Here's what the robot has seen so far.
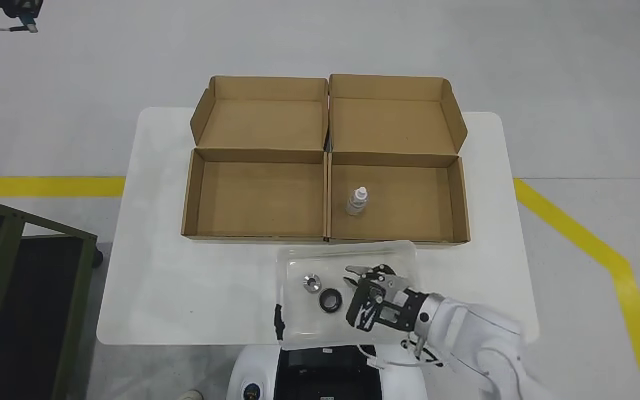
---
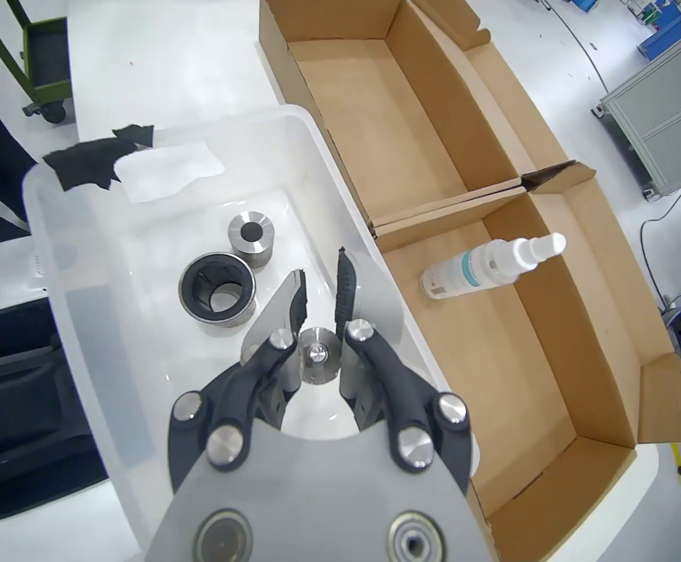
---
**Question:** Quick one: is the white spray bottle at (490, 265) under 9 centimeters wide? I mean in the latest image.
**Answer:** yes

